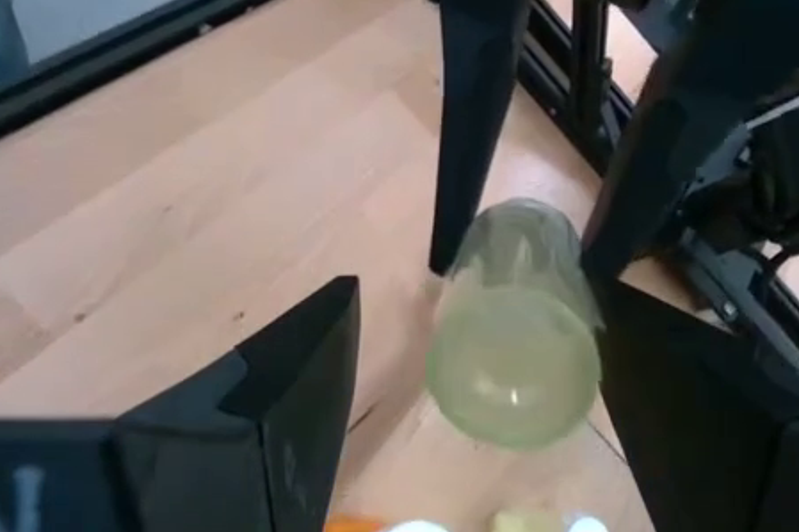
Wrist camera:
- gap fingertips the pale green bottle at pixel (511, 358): 3.0 cm
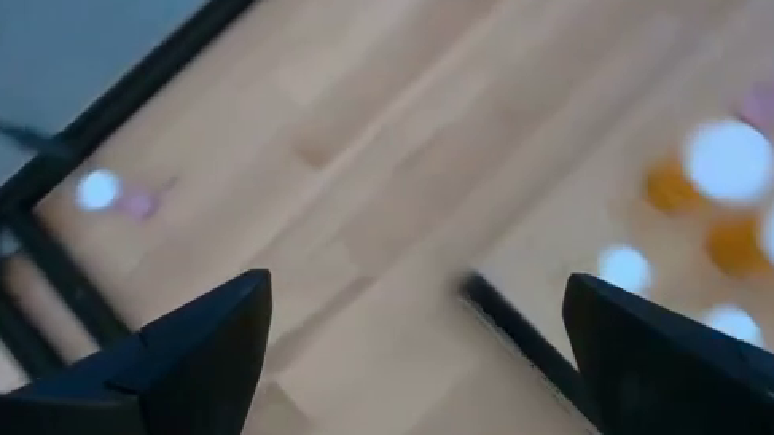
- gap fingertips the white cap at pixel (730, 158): 26.0 cm
